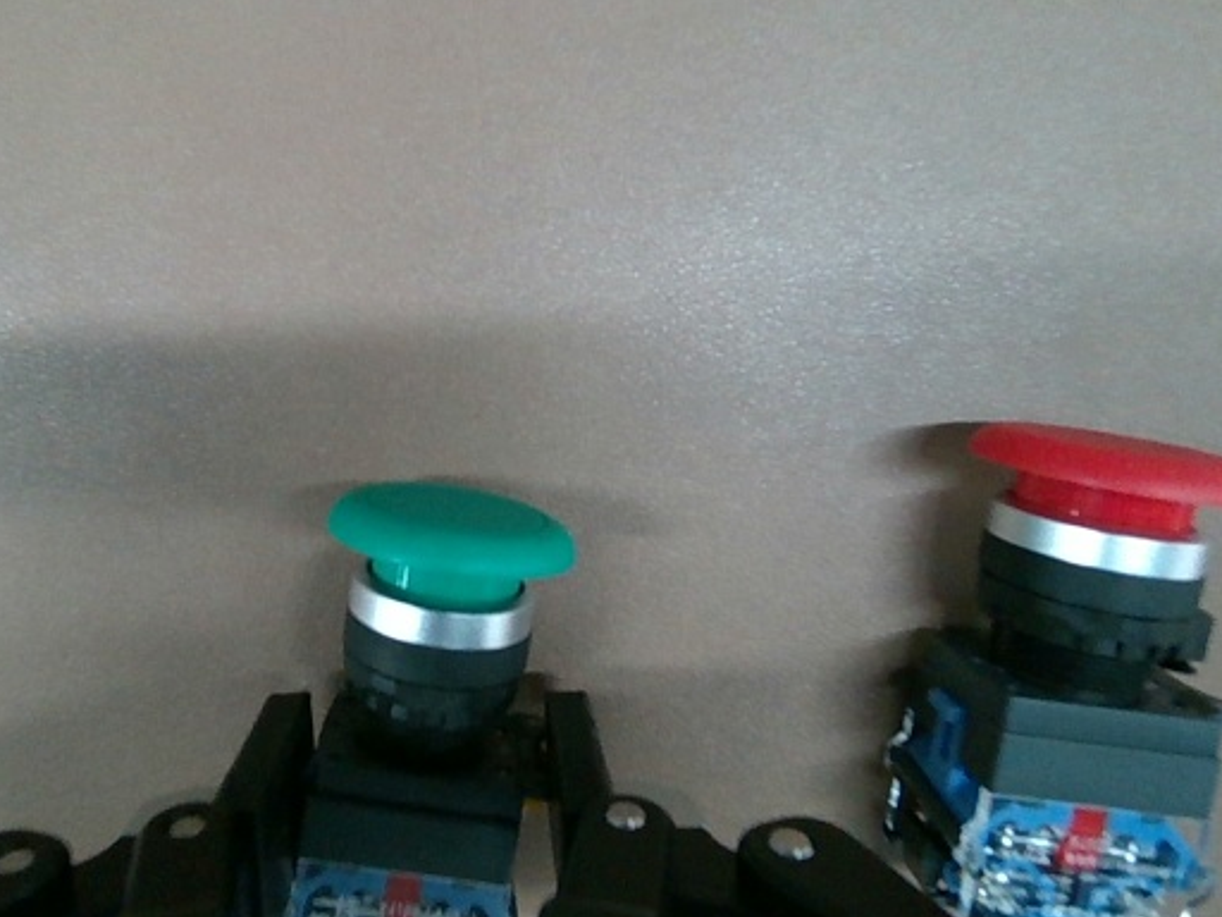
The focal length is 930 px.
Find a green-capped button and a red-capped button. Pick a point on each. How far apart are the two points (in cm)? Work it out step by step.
Green-capped button: pixel (452, 545), depth ~ 13.1 cm
Red-capped button: pixel (1111, 483), depth ~ 13.2 cm
Gap in the image plane ~ 9.5 cm
Depth gap = 13.2 - 13.1 = 0.1 cm
Straight-line distance = sqrt(gap in the image plane**2 + depth gap**2) = sqrt(9.5**2 + 0.1**2) = 9.5 cm
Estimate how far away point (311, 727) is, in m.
0.159
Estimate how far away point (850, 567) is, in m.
0.162
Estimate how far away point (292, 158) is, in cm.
15.8
